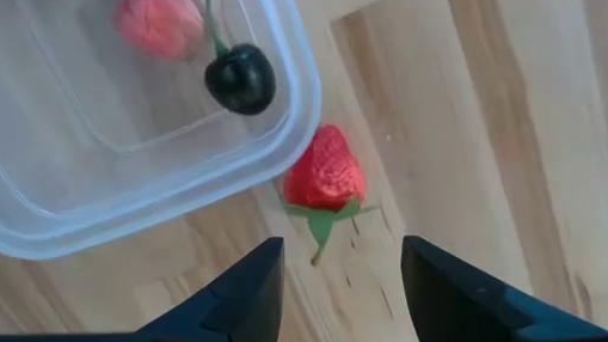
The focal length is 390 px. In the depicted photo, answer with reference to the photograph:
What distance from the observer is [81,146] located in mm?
171

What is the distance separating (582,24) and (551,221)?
0.080m

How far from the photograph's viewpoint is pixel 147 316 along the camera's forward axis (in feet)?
0.632

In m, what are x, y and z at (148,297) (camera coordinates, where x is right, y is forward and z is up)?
(-0.076, 0.189, -0.062)

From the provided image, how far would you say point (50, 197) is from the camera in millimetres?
178

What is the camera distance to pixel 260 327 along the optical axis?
0.076 meters

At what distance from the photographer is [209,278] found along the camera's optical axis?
0.185 metres

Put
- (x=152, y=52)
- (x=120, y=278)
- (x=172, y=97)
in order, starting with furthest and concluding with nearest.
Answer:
(x=120, y=278)
(x=172, y=97)
(x=152, y=52)

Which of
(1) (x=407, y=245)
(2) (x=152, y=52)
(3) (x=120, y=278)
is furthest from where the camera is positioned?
(3) (x=120, y=278)

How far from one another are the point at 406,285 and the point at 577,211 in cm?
11.3

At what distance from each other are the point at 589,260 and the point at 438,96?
0.103 metres

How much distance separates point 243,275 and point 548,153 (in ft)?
0.464

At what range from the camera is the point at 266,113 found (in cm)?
16.1

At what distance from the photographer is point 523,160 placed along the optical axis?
16.0 centimetres

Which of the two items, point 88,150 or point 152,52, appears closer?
point 152,52

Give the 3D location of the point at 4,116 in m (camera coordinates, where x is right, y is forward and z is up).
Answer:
(-0.129, 0.169, 0.023)

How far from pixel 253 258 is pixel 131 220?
4.38 inches

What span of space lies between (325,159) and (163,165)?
2.96 inches

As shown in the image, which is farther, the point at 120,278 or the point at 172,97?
the point at 120,278

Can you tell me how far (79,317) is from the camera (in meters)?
0.195

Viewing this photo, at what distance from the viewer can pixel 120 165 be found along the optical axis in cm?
17.2

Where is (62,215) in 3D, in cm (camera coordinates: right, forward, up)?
(-11.1, 18.0, -2.1)

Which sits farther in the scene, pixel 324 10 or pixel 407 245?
pixel 324 10
